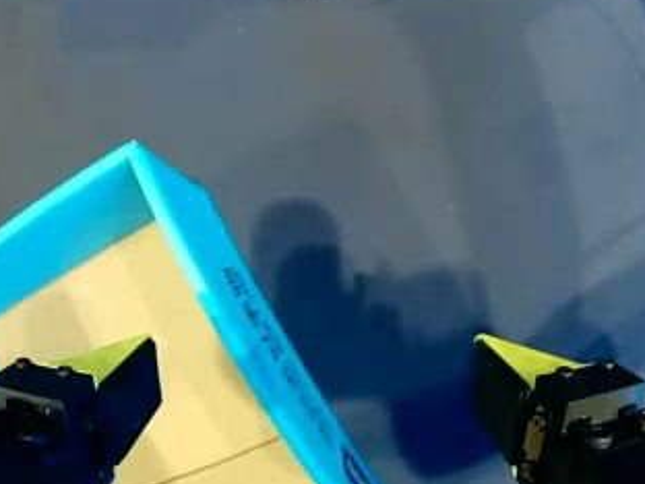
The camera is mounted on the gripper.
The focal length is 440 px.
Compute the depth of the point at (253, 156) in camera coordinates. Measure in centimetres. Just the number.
36.2
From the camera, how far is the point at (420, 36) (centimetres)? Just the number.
37.1
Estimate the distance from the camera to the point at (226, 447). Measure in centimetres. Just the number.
34.4
